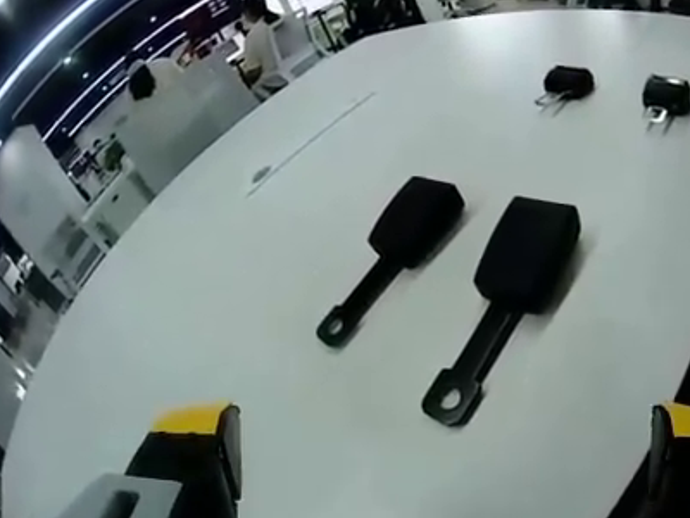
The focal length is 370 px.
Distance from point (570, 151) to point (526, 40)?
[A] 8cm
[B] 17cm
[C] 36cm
C
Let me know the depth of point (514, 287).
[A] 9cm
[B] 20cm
B
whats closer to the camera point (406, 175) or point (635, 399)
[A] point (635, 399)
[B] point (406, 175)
A
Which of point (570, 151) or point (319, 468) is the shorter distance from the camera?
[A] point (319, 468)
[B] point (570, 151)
A
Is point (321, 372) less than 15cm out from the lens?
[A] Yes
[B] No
B
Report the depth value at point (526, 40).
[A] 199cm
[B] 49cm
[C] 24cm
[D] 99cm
B
